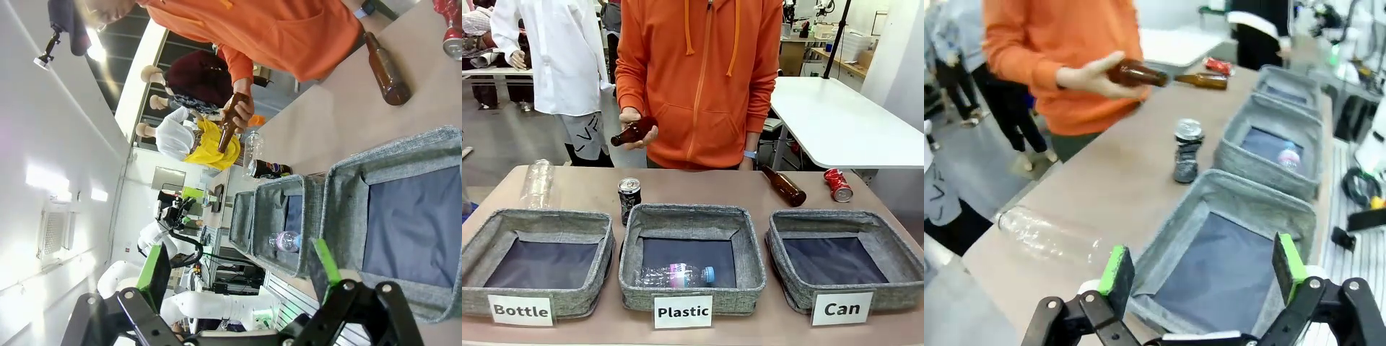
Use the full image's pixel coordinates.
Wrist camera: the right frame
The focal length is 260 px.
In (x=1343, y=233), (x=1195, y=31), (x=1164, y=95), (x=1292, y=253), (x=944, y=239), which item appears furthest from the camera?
(x=1195, y=31)

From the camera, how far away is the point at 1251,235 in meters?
0.447

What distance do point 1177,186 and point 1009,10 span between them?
0.581 m

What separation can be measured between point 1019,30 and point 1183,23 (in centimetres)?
210.4

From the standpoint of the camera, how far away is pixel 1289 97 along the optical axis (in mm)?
840

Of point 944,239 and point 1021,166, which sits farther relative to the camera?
point 1021,166

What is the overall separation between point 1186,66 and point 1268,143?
2.229 ft

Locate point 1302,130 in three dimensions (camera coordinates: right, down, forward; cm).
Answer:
(40.3, -12.8, 63.0)

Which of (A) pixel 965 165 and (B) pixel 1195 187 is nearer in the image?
(B) pixel 1195 187

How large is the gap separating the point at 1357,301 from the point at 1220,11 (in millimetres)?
2173

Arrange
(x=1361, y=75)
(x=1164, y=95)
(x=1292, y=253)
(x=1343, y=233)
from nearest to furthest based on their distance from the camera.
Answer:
(x=1292, y=253), (x=1343, y=233), (x=1164, y=95), (x=1361, y=75)

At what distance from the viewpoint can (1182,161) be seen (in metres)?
0.513

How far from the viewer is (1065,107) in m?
0.679

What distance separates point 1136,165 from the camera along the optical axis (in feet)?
1.974

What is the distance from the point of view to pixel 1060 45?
0.575 metres

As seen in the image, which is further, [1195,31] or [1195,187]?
[1195,31]

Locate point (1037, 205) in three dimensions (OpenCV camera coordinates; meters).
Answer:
(-0.253, 0.061, 0.522)

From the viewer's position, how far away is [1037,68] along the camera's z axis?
47.4 cm

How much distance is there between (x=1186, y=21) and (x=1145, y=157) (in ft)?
7.090

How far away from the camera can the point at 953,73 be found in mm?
2172

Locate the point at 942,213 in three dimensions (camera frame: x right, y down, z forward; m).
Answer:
(-0.923, 0.160, 0.862)

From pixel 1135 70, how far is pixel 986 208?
5.802 feet

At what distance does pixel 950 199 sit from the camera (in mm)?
890
